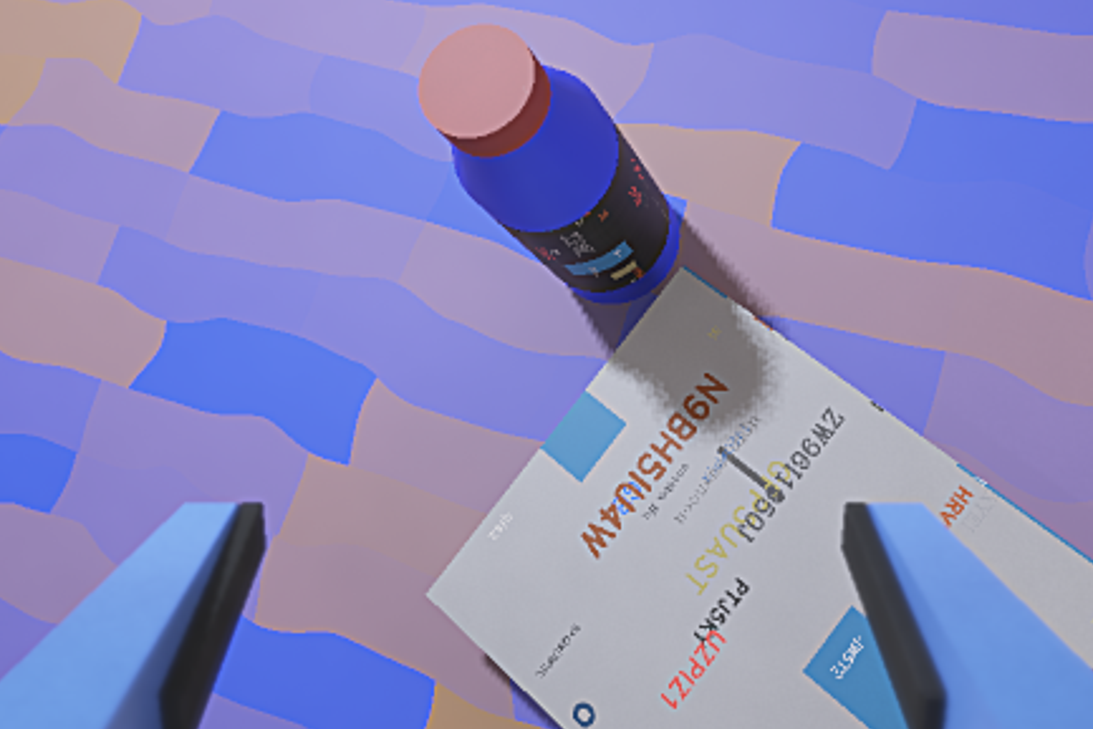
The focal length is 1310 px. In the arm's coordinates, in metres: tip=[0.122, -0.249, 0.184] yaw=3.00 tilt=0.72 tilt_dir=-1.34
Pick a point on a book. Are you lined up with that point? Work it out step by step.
Book: at (753, 616)
Going straight down, the gripper lands at: (818, 615)
Gap right in the picture: about -0.017 m
Gap up in the picture: about 0.001 m
Picture right, in the arm's axes = (cos(yaw), sin(yaw)) = (cos(3.00), sin(3.00)) = (-0.990, 0.141)
Picture up, in the arm's axes = (-sin(yaw), cos(yaw)) = (-0.141, -0.990)
Move = gap right * picture right + gap up * picture up = -0.017 * (-0.990, 0.141) + 0.001 * (-0.141, -0.990) = (0.017, -0.003) m
Target = tip + move = (0.122, -0.249) + (0.017, -0.003) = (0.139, -0.252) m
Length of the move = sqrt(0.017^2 + (-0.003)^2) = 0.017 m
Lined up (within 0.02 m)? 0.017 < 0.02, so yes
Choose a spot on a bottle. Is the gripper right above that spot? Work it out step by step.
Bottle: at (549, 165)
Going straight down, the gripper lands at: (818, 615)
Gap right in the picture: about -0.052 m
Gap up in the picture: about 0.107 m
Picture right, in the arm's axes = (cos(yaw), sin(yaw)) = (cos(3.00), sin(3.00)) = (-0.990, 0.141)
Picture up, in the arm's axes = (-sin(yaw), cos(yaw)) = (-0.141, -0.990)
Move = gap right * picture right + gap up * picture up = -0.052 * (-0.990, 0.141) + 0.107 * (-0.141, -0.990) = (0.036, -0.113) m
Target = tip + move = (0.122, -0.249) + (0.036, -0.113) = (0.158, -0.362) m
Length of the move = sqrt(0.036^2 + (-0.113)^2) = 0.119 m
Lined up (within 0.02 m)? 0.119 >= 0.02, so no
